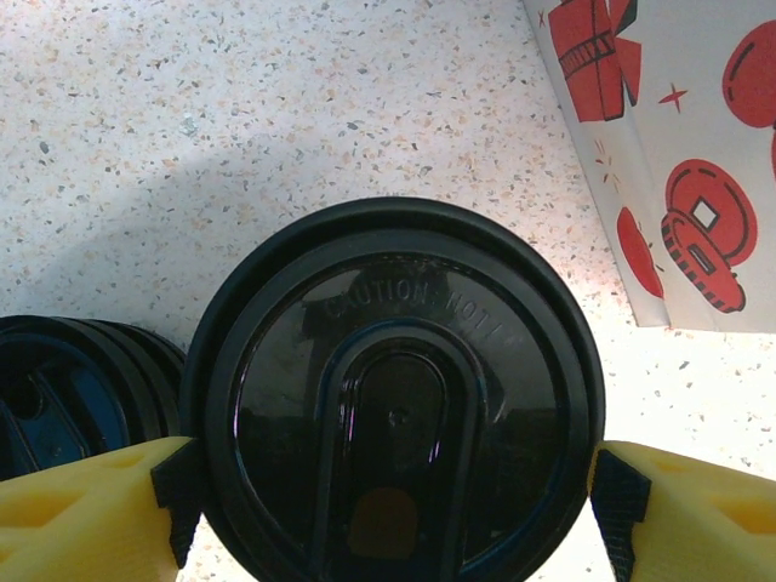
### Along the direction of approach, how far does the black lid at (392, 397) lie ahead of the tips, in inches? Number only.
0.2

